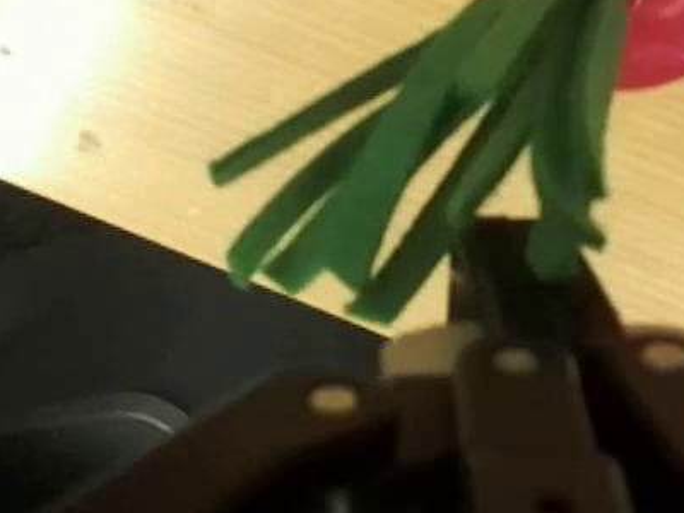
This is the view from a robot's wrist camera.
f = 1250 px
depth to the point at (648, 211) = 0.32 m.
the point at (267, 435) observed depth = 0.11 m.
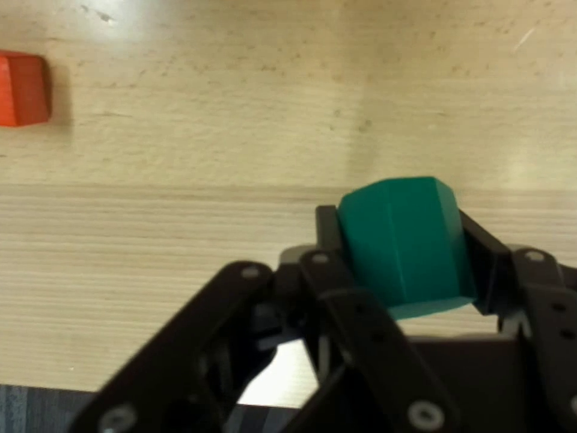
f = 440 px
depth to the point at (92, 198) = 0.22 m.
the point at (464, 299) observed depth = 0.13 m.
